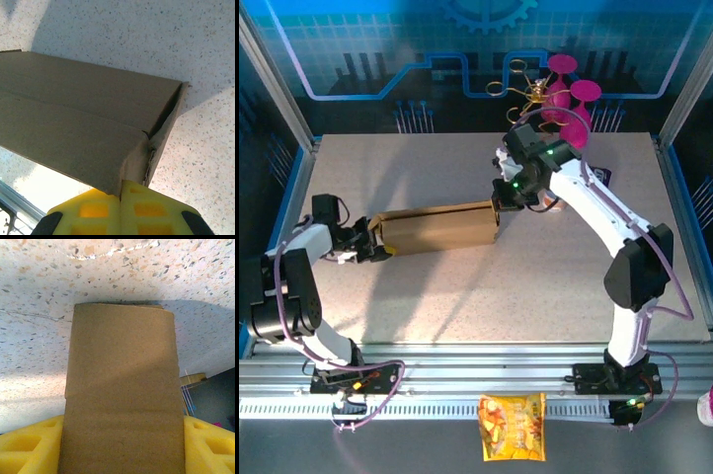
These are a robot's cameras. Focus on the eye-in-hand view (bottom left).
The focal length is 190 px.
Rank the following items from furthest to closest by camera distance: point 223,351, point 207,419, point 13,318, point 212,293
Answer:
point 207,419 > point 223,351 > point 212,293 > point 13,318

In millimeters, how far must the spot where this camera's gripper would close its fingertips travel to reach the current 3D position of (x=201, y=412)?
700

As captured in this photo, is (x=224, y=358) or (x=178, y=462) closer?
(x=178, y=462)

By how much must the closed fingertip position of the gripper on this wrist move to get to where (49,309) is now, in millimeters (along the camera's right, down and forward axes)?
(-39, -59, 7)

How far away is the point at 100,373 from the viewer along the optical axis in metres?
0.082

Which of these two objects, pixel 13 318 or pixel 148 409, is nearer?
pixel 148 409

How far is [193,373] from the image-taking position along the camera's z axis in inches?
17.84

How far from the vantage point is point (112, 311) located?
0.288ft

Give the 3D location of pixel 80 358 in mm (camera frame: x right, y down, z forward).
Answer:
(-16, 1, 84)

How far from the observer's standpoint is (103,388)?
8.0 cm

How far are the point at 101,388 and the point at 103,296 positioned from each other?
0.050 m

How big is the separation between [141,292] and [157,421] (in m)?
0.068

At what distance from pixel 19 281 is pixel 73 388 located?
5.0cm

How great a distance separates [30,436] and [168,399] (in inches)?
2.22

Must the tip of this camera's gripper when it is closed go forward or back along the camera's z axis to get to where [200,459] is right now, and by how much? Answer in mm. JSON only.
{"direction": "back", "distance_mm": 34}

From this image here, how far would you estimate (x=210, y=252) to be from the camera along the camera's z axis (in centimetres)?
8.9

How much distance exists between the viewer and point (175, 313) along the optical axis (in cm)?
14.0

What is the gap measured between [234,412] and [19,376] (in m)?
0.607

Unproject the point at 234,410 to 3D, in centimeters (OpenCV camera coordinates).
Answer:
(35.3, 16.3, 56.4)

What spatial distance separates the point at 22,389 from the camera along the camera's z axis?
22.6cm

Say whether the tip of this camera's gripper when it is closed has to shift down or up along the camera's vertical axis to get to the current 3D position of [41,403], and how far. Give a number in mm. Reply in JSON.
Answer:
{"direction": "down", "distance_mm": 50}

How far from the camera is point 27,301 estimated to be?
0.091 metres

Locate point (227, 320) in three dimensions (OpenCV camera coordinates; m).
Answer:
(0.105, -0.034, 0.179)

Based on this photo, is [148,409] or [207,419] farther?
[207,419]

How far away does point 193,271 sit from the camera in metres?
0.099

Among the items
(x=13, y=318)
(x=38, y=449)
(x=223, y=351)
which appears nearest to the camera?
(x=38, y=449)
